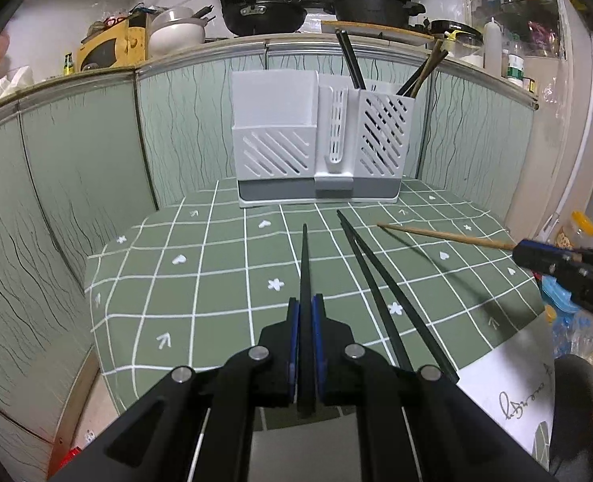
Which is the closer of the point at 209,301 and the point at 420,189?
the point at 209,301

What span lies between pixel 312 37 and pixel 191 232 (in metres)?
0.582

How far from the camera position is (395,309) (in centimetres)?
19.1

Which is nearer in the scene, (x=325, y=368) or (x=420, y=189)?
(x=325, y=368)

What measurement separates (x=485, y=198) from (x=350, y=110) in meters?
0.694

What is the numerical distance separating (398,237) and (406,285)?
3.20 inches

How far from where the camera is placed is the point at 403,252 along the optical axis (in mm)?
253

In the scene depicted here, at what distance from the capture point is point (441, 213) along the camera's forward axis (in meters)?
0.337

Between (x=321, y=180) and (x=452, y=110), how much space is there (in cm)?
53.5

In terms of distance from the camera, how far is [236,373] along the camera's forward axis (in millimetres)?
68

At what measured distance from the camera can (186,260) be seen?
0.241 metres

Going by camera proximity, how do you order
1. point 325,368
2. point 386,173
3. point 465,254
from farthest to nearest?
point 386,173
point 465,254
point 325,368

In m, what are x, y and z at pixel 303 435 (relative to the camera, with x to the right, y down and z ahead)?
(0.003, 0.116, 0.113)

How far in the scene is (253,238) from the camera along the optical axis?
27.2 cm

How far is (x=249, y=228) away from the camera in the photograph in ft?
0.950

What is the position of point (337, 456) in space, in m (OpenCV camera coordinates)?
(0.023, 0.126, 0.101)

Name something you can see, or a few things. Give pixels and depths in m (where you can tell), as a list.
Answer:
- white utensil holder [318, 138]: 0.293 m
- green checked tablecloth [208, 269]: 0.231 m
- single black chopstick [304, 261]

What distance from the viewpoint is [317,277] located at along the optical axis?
8.82 inches
